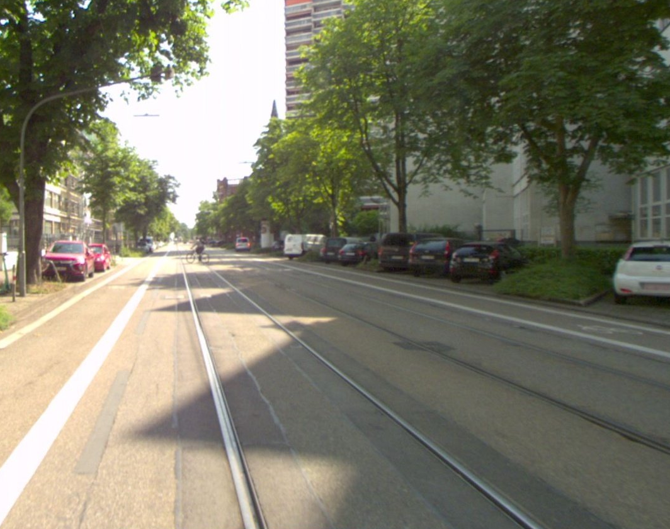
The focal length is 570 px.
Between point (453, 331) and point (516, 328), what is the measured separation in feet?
4.01

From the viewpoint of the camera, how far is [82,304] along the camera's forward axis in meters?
14.4

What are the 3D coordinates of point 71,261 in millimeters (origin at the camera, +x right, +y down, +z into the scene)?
(-10133, -72, 20308)

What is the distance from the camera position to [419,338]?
397 inches

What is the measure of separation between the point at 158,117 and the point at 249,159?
2208 cm

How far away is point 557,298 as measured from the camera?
52.3 feet

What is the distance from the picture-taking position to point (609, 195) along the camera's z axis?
107ft

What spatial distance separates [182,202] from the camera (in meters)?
76.1

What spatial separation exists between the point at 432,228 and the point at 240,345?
123 ft

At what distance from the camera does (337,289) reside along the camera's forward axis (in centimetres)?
1903

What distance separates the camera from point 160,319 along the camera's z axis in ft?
37.6

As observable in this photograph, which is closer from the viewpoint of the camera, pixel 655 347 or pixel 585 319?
pixel 655 347

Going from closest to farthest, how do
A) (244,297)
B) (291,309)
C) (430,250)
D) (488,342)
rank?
(488,342), (291,309), (244,297), (430,250)

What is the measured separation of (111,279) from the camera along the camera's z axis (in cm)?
2324

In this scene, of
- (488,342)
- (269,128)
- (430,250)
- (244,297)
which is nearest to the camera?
(488,342)

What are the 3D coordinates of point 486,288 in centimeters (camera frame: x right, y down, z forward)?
(437, 73, 2039)

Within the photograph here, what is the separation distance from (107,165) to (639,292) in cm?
2854

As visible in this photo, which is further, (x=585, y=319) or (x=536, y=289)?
(x=536, y=289)

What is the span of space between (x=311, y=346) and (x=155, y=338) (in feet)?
8.89

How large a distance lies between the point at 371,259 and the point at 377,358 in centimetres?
2519

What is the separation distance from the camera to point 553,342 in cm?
1041

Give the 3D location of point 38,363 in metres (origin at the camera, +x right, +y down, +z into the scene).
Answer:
(-4.26, 1.45, 7.48)

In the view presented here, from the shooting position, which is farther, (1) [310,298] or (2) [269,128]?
(2) [269,128]
